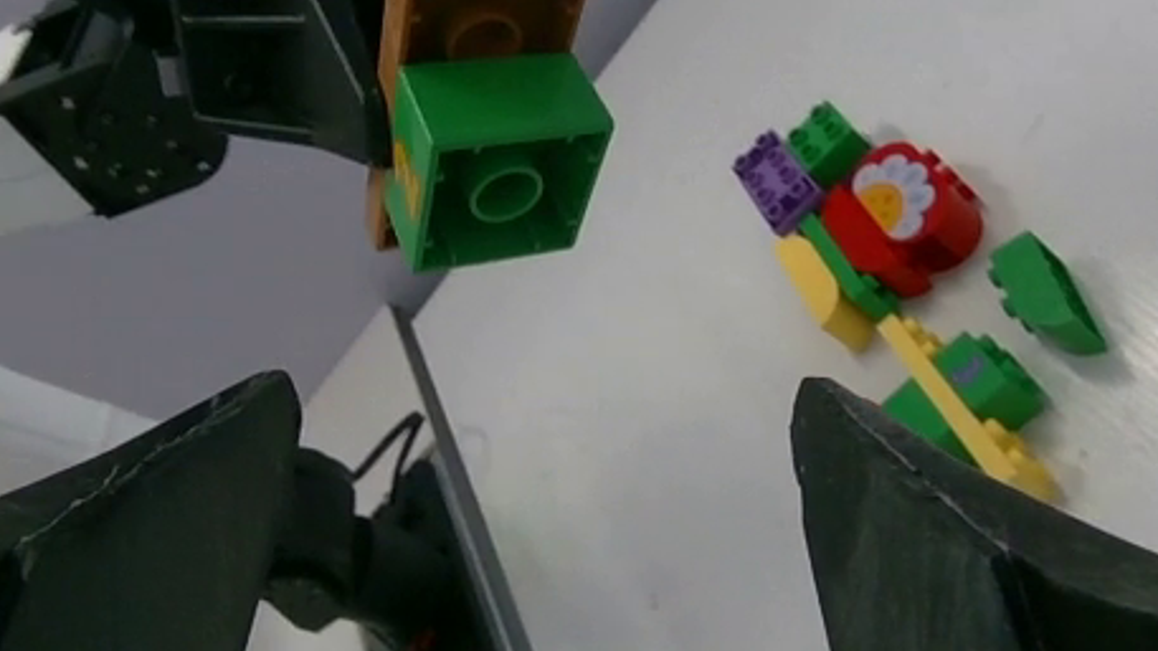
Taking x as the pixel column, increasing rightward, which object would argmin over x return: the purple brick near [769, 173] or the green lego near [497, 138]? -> The green lego.
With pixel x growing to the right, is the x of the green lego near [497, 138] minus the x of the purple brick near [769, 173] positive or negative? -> Negative.
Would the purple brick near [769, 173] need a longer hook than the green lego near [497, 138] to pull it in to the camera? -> Yes.
